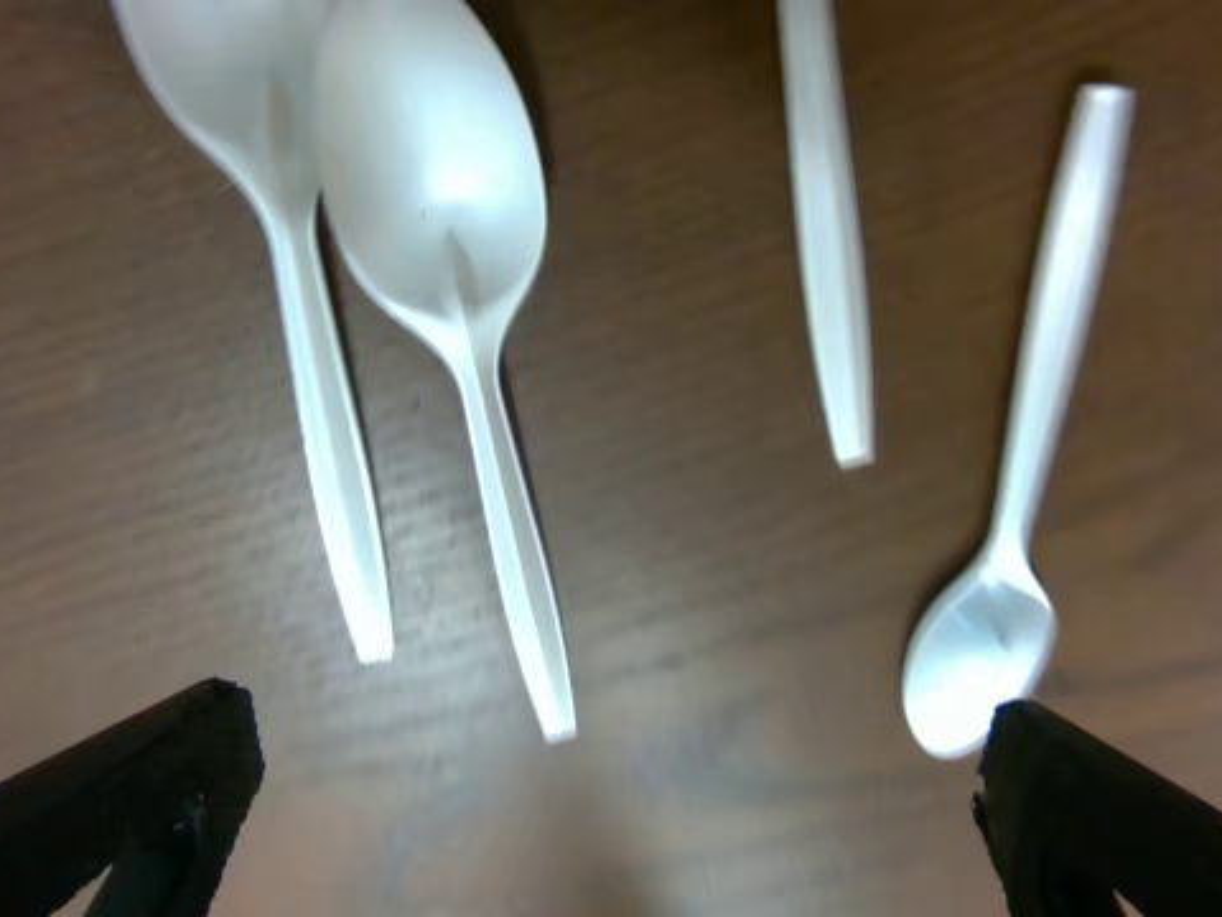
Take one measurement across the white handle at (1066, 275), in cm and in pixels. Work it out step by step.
Physical size ≈ 9.9 cm
Edges: (1014, 539), (1105, 85)
Apparent size = sqrt((1105 - 1014)^2 + (539 - 85)^2) = 463 px
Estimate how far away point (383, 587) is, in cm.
18.3
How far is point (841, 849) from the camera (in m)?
0.237
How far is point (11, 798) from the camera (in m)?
0.064
